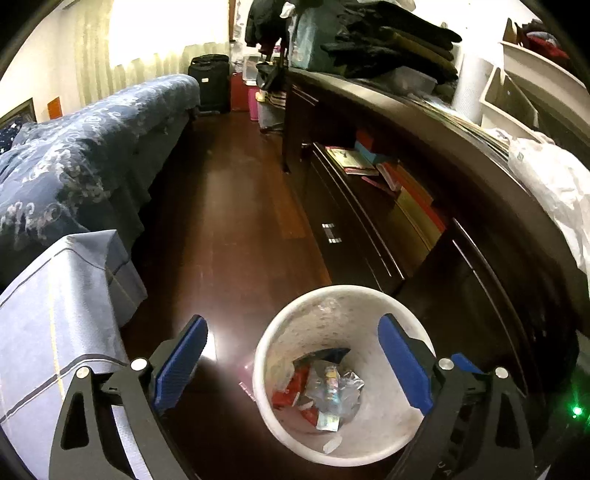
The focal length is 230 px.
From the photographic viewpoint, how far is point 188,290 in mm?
725

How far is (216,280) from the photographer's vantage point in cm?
76.4

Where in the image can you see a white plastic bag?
(553, 192)

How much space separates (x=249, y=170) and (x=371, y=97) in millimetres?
1028

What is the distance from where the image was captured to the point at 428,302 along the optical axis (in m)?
0.310

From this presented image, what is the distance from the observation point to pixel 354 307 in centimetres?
30.1

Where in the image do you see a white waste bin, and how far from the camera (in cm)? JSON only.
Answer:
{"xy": [295, 314], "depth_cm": 26.4}

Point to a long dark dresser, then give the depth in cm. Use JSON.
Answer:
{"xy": [424, 207], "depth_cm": 37.4}

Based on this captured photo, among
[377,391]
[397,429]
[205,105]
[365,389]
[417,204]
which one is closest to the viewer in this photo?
[397,429]

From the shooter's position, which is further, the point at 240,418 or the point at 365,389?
the point at 240,418

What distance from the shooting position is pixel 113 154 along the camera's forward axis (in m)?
0.417

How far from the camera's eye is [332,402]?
1.163 ft

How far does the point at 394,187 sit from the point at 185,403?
2.769 ft

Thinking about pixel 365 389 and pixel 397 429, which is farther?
pixel 365 389

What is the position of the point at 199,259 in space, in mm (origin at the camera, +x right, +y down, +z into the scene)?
(-350, 23, 815)

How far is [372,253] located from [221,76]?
2.447 metres

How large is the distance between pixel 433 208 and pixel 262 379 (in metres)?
0.388

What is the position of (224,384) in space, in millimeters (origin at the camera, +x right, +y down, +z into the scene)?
(-186, 363, 536)

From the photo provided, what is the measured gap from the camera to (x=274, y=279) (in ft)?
2.585

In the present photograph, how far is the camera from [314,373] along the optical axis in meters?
0.383

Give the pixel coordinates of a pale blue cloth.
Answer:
[55, 314]

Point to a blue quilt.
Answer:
[84, 148]
